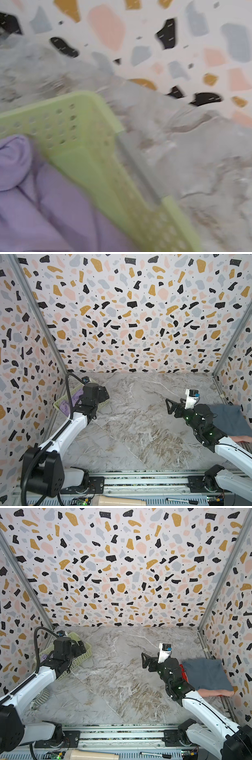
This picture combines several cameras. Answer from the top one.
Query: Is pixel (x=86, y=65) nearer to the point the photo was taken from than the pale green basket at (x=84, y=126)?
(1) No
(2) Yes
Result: 1
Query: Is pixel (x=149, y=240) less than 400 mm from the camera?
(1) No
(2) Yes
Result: 2
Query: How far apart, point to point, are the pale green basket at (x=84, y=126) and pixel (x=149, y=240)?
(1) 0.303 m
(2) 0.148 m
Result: 2
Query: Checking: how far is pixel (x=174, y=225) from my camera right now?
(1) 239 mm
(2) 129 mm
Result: 1
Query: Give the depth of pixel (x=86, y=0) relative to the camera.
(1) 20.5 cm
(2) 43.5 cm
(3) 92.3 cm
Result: 2
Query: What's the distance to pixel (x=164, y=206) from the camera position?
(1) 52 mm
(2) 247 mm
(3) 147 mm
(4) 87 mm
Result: 2
